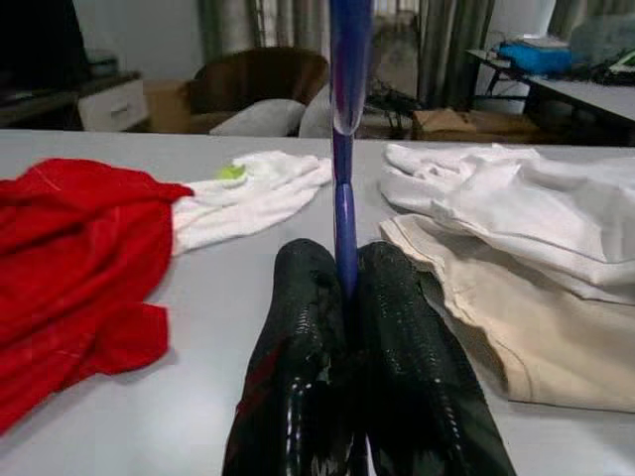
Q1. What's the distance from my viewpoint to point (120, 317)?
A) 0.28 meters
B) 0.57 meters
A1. A) 0.28 meters

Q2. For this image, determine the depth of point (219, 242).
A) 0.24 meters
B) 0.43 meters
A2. B) 0.43 meters

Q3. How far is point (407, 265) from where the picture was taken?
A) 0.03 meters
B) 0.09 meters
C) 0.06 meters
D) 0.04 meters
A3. B) 0.09 meters

